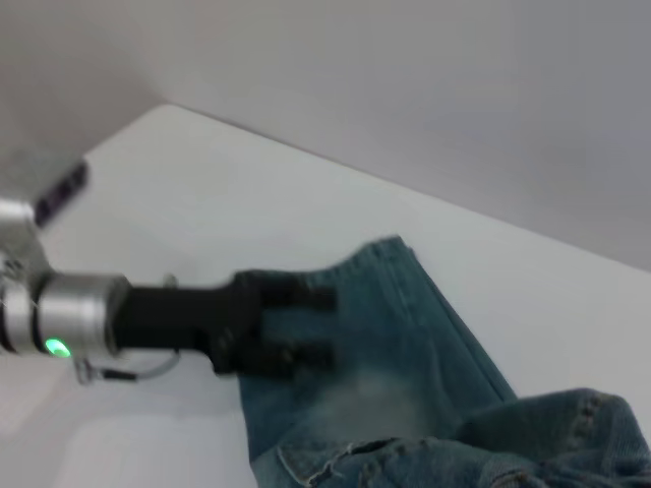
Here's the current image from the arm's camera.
Seen from the camera, which is farther off, the spot at pixel (267,138) or the spot at pixel (128,452)? Format: JSON

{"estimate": "spot at pixel (267,138)"}

Locate the denim and estimate the distance from the camera (centimetres). Format: JSON

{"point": [407, 346], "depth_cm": 50.1}

What's the depth to the spot at pixel (413,350), in centimetres? Format: JSON

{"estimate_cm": 49.6}

